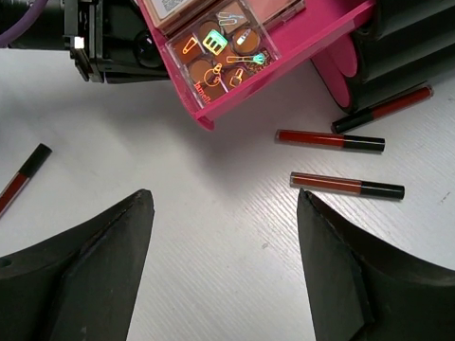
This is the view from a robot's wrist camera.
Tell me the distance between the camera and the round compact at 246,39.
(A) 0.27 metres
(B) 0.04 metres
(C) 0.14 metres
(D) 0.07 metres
(A)
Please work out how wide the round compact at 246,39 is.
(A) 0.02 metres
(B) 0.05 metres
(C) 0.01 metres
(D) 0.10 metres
(A)
